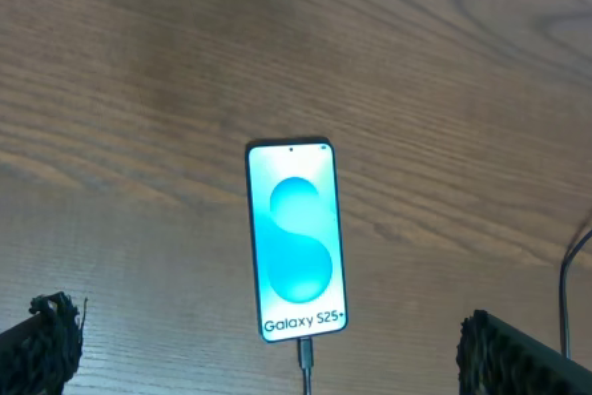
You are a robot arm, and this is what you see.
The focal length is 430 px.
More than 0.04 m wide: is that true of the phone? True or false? true
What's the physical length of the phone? 0.161 m
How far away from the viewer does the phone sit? 0.355 m
